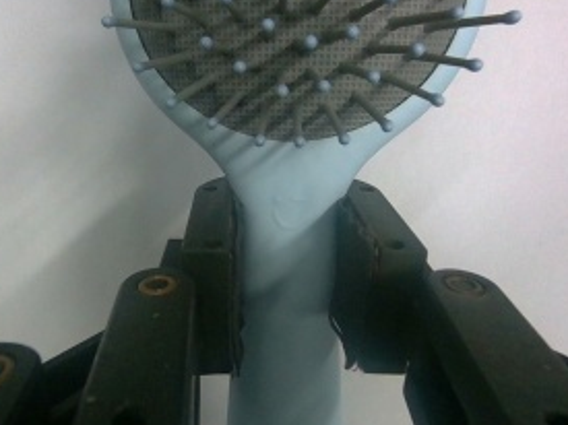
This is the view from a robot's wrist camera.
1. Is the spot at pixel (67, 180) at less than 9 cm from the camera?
no
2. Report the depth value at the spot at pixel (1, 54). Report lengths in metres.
Roughly 0.145 m.
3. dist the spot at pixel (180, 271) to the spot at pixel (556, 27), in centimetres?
Approximately 17.5 cm.
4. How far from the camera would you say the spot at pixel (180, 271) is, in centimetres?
Close to 7.4 cm.
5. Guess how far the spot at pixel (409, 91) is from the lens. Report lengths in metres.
About 0.079 m from the camera.
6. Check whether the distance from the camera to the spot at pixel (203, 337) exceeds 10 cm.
no
